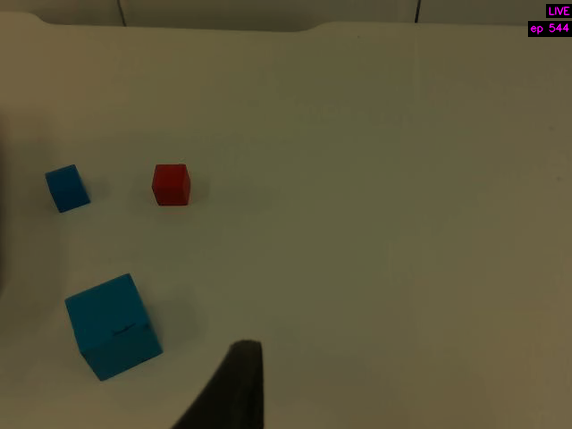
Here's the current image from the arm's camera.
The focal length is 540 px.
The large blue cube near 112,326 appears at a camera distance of 38.5 centimetres.
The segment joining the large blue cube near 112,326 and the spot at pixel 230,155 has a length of 24.1 centimetres.
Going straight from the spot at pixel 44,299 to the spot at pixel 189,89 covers 30.3 centimetres.
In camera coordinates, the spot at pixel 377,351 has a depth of 41.6 centimetres.
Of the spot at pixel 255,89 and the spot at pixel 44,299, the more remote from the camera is the spot at pixel 255,89.
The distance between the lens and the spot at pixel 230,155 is 56.6 centimetres.
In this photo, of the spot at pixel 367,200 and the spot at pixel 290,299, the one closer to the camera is the spot at pixel 290,299.
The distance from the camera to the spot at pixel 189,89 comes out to 64.3 centimetres.
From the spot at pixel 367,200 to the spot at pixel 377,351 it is 15.9 centimetres.
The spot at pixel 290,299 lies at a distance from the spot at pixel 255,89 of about 29.4 centimetres.
